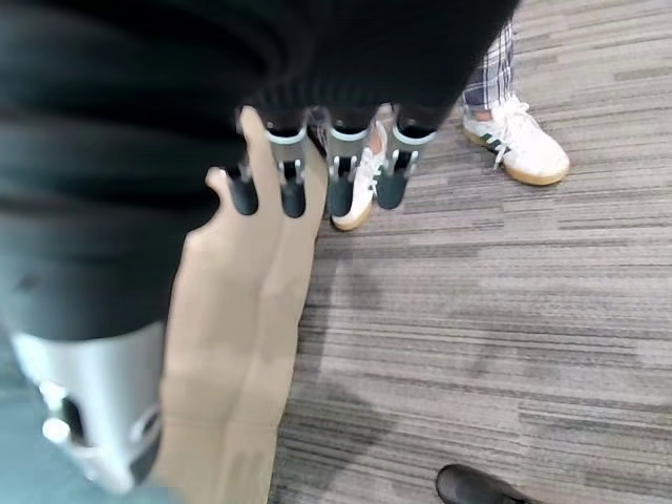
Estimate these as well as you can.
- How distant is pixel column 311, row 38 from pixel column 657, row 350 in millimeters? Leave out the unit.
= 684
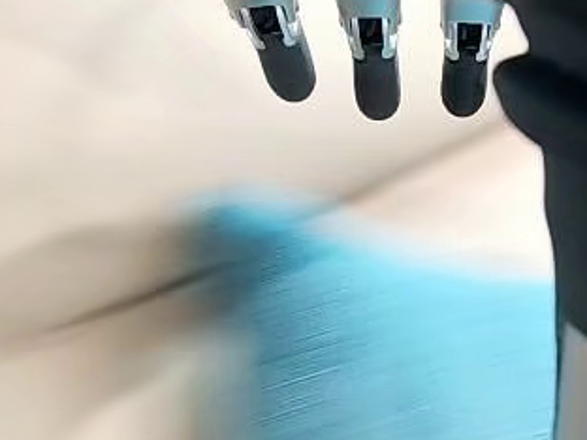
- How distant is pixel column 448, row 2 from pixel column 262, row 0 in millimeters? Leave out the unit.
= 48
